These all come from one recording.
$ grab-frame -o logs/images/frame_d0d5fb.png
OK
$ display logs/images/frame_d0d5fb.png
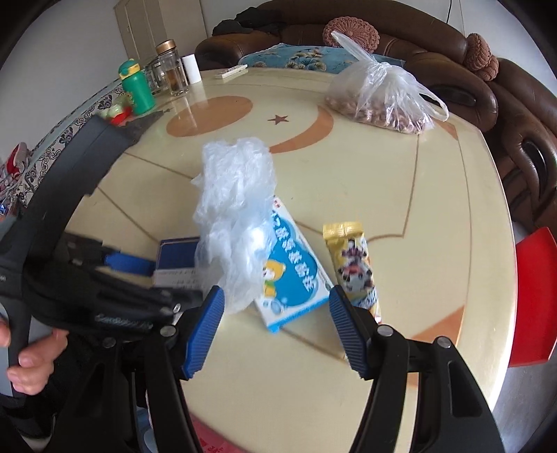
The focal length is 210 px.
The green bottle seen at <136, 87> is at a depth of forty-three centimetres.
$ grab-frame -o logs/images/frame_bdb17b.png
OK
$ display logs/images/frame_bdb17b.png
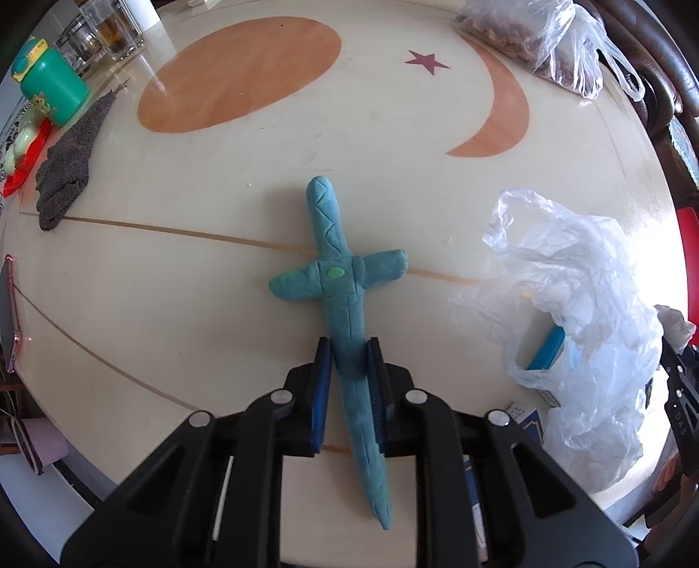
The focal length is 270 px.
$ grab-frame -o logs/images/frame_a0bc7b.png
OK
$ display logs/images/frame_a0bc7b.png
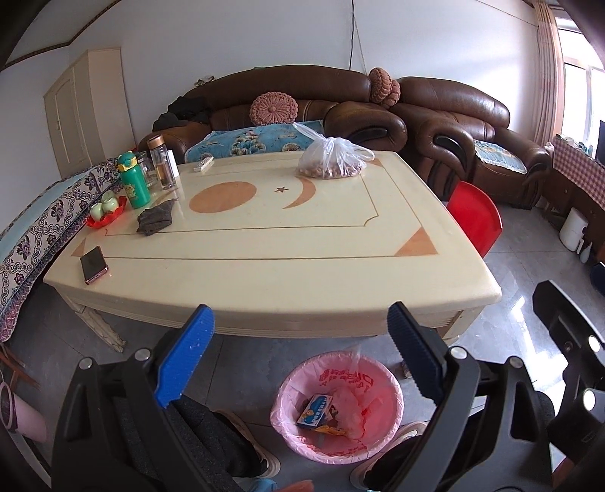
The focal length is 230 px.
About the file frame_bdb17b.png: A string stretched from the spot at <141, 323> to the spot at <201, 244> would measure seven centimetres.
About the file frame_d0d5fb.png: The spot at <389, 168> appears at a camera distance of twenty-six centimetres.
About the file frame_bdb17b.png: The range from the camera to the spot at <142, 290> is thirteen centimetres.
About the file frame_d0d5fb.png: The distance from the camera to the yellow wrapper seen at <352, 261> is sixteen centimetres.
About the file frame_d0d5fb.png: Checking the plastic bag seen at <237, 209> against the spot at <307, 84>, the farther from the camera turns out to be the spot at <307, 84>.
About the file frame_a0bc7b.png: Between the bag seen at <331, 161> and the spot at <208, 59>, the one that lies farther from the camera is the spot at <208, 59>.
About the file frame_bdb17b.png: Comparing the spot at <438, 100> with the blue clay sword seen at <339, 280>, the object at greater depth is the spot at <438, 100>.
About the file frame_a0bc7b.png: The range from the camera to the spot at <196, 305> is thirty-six centimetres.
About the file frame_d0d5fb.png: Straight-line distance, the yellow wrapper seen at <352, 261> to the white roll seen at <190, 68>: eighty centimetres.
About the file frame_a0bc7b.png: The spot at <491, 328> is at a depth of sixty-nine centimetres.
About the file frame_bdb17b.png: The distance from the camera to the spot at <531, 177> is fifteen centimetres.
